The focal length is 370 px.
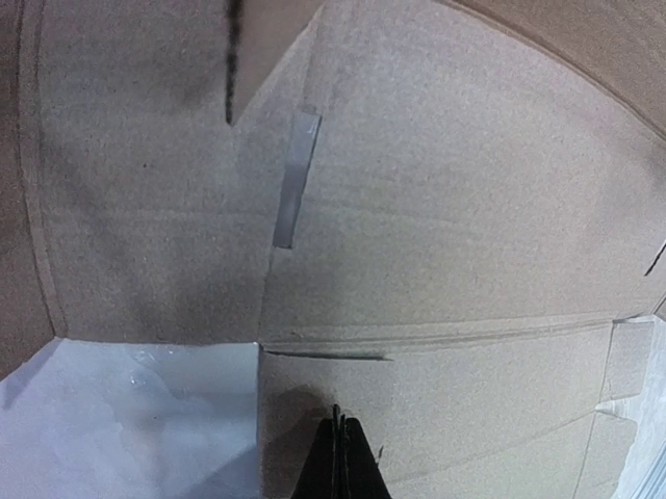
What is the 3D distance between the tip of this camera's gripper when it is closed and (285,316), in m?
0.04

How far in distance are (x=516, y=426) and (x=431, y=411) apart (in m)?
0.06

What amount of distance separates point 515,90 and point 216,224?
108mm

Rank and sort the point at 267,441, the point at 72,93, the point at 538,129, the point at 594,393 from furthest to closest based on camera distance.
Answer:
the point at 594,393
the point at 538,129
the point at 267,441
the point at 72,93

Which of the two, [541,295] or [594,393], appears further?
[594,393]

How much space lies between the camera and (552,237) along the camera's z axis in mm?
130

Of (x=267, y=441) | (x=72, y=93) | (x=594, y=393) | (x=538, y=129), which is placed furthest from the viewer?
(x=594, y=393)

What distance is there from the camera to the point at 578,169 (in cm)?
12.8

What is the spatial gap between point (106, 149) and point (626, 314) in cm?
24.9

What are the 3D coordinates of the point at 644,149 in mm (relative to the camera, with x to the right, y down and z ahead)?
(163, -53, 140)

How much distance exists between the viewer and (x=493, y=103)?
0.359 ft

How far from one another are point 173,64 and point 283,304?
0.07 metres

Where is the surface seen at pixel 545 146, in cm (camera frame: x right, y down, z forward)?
(8.0, -3.9, 11.9)

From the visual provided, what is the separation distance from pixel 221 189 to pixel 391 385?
77mm

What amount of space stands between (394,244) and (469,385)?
0.06 metres

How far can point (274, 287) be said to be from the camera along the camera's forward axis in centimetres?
9.6

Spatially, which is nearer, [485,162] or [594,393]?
[485,162]

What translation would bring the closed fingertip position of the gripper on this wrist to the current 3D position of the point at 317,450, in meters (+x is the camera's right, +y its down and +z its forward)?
(-0.005, -0.005, -0.019)

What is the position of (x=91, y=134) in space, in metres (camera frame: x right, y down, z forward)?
(-0.060, -0.029, 0.074)

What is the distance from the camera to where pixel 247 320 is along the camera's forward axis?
0.09 meters

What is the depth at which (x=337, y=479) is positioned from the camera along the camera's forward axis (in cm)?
6.9

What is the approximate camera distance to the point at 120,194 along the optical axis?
0.08 m

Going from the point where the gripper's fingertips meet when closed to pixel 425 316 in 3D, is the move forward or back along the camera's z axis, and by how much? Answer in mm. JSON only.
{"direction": "forward", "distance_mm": 18}

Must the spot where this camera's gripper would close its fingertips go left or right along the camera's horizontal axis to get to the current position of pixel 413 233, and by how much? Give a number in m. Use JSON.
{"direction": "right", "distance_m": 0.023}

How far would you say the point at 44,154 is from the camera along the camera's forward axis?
6.9 centimetres

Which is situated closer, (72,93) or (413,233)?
(72,93)

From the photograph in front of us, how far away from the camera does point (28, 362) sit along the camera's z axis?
0.07m
